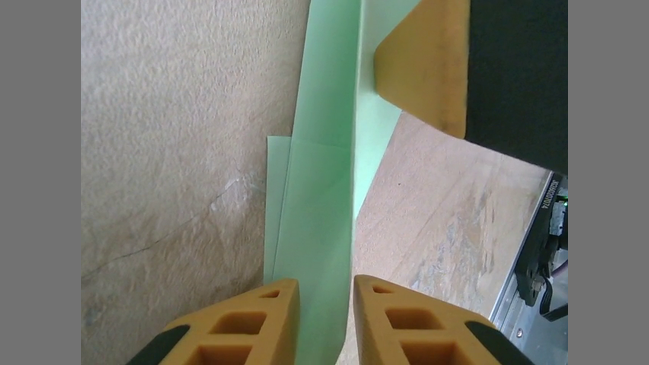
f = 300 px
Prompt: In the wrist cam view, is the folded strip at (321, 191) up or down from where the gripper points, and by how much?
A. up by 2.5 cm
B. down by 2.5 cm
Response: A

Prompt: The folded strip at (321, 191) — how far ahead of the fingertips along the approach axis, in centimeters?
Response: 1.9 cm.

